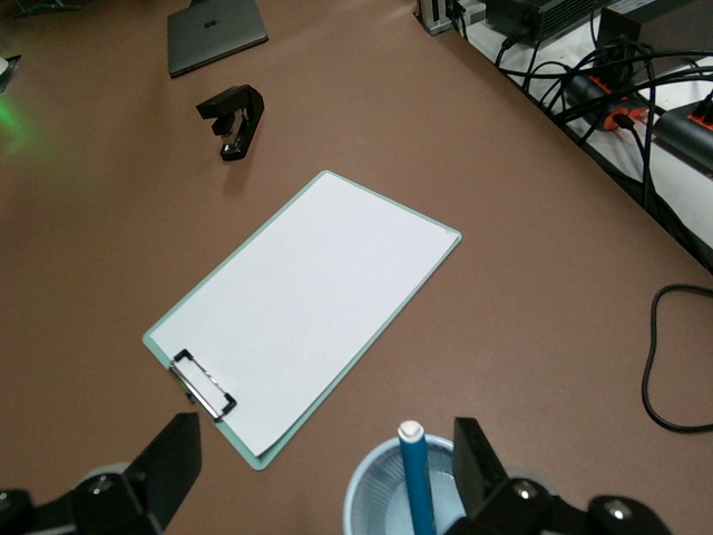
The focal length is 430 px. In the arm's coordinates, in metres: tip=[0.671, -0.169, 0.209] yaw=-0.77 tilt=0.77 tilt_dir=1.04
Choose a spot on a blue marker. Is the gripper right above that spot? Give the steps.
Blue marker: at (418, 482)
Spot straight below the gripper: (403, 497)
Error right in the image ≈ 0.018 m
Error up in the image ≈ -0.001 m
Image right, in the arm's axes = (cos(yaw), sin(yaw)) = (cos(-0.77), sin(-0.77)) = (0.718, -0.696)
Image up, in the arm's axes = (-sin(yaw), cos(yaw)) = (0.696, 0.718)
Move = error right × image right + error up × image up = 0.018 × (0.718, -0.696) + (-0.001) × (0.696, 0.718) = (0.012, -0.013) m
Goal = tip + move = (0.671, -0.169) + (0.012, -0.013) = (0.683, -0.182) m
Length of the move = √(0.012² + (-0.013)²) = 0.018 m
Lined up (within 0.02 m)? 0.018 < 0.02, so yes
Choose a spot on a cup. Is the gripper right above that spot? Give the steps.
Cup: at (373, 496)
Spot straight below the gripper: (403, 497)
Error right in the image ≈ -0.015 m
Error up in the image ≈ -0.003 m
Image right, in the arm's axes = (cos(yaw), sin(yaw)) = (cos(-0.77), sin(-0.77)) = (0.718, -0.696)
Image up, in the arm's axes = (-sin(yaw), cos(yaw)) = (0.696, 0.718)
Move = error right × image right + error up × image up = -0.015 × (0.718, -0.696) + (-0.003) × (0.696, 0.718) = (-0.013, 0.008) m
Goal = tip + move = (0.671, -0.169) + (-0.013, 0.008) = (0.658, -0.161) m
Length of the move = √((-0.013)² + 0.008²) = 0.015 m
Lined up (within 0.02 m)? 0.015 < 0.02, so yes
